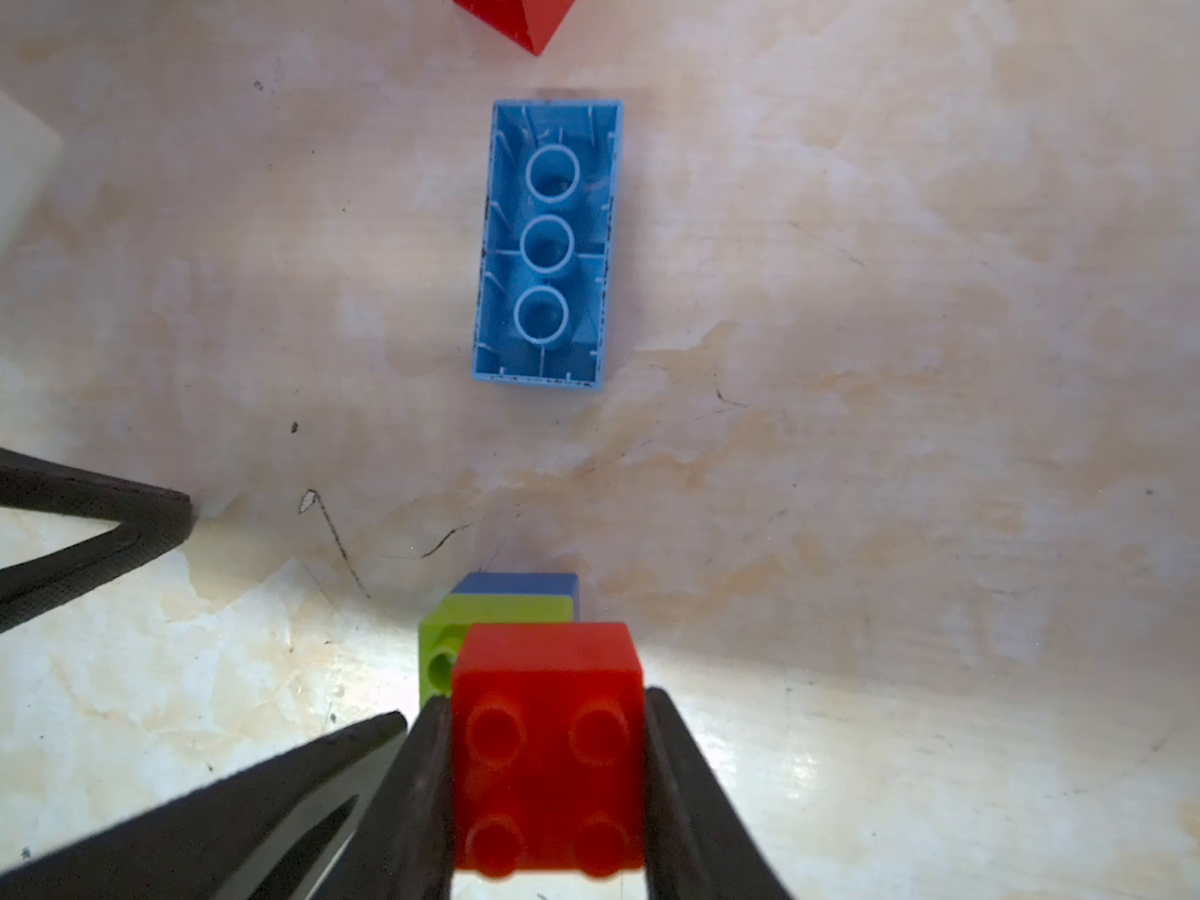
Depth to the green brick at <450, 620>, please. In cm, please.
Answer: 12
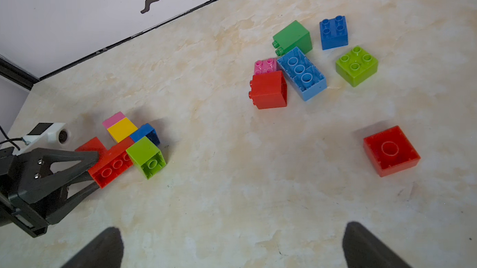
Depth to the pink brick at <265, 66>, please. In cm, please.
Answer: 32
